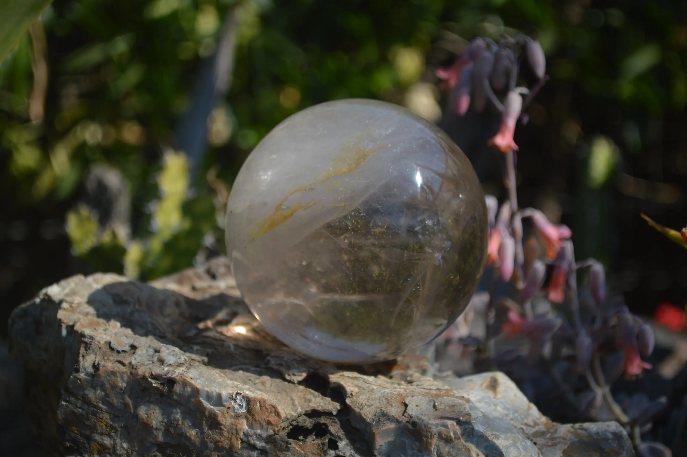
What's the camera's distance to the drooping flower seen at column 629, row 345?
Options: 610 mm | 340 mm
340 mm
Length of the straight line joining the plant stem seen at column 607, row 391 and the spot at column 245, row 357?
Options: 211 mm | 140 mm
140 mm
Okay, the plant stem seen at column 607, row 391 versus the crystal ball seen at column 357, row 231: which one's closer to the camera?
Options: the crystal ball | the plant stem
the crystal ball
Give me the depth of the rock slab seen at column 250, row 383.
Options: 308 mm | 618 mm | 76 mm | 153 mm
308 mm
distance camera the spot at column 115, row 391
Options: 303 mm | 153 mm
303 mm
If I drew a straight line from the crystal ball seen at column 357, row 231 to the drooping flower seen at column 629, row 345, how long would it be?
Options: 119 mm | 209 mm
119 mm
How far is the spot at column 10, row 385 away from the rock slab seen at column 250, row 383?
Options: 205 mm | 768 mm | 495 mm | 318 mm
205 mm
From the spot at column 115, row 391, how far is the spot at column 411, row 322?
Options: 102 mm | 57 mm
102 mm
